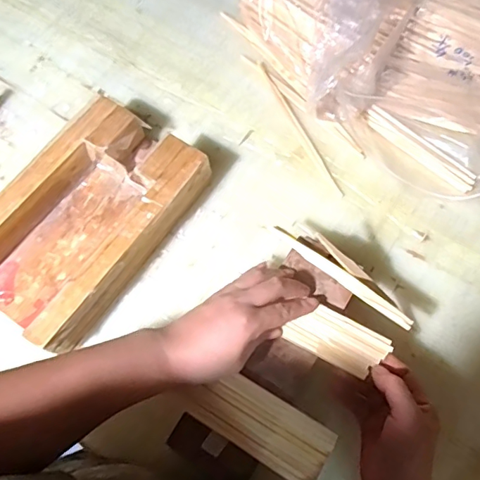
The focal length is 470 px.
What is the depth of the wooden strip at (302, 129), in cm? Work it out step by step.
Endpoints: (259, 63), (339, 196)
Real span ~ 21.6 cm
Apparent span = sqrt((339 - 259)**2 + (196 - 63)**2) = 155 px
Depth = focal length * real span / apparent span = 470 * 21.6 / 155 = 65.5 cm
